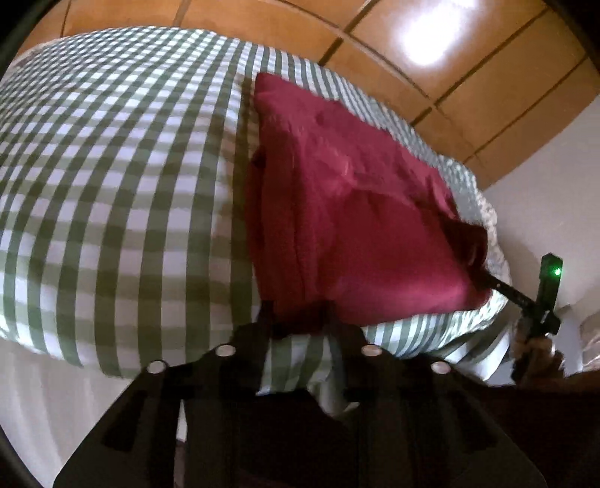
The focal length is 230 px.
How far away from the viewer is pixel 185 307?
108 millimetres

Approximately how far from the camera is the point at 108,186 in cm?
10.8

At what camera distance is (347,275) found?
0.447 ft

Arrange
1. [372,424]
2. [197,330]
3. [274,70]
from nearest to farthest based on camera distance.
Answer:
[372,424] < [197,330] < [274,70]

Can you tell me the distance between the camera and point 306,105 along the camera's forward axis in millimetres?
250

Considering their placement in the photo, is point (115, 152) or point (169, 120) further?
point (169, 120)

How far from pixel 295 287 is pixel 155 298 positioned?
0.256 feet

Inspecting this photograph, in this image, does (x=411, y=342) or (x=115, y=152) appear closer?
(x=115, y=152)

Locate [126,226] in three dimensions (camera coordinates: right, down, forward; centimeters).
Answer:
(-10.3, -1.2, 10.7)

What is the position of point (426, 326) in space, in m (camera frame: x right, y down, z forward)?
(0.139, 0.088, 0.213)

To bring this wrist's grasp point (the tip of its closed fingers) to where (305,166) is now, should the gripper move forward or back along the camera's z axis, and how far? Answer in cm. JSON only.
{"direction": "forward", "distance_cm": 2.9}

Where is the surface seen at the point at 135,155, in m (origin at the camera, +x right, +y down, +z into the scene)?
(-0.124, -0.068, 0.128)

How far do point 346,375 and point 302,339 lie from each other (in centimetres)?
7.1

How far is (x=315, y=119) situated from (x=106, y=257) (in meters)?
0.254

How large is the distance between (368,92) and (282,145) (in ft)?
1.930

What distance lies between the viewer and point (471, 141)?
70.6cm

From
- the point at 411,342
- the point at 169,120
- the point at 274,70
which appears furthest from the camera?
the point at 274,70

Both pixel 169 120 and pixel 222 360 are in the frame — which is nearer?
pixel 222 360

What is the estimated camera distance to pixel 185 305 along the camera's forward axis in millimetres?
108

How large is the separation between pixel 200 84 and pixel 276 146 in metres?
0.164

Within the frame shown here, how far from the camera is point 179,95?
0.180 metres

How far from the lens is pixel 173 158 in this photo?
5.70 inches

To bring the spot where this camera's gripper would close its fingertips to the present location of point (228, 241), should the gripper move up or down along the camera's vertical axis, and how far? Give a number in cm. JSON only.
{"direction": "up", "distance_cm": 3.8}

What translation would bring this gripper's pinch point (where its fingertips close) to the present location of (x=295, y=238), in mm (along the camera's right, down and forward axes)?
(-3, -39, 3)

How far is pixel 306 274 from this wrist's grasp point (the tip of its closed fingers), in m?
0.020

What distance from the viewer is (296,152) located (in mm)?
156

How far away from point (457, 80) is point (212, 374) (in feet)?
2.931
